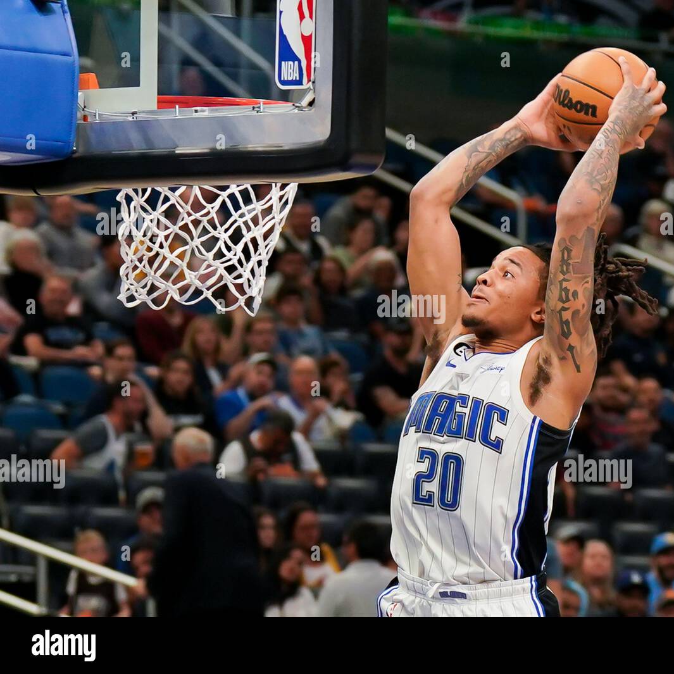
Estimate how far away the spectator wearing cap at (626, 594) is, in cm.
618.8
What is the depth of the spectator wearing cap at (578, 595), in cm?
619.1
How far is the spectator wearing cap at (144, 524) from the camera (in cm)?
611.3
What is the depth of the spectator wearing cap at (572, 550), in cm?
637.9
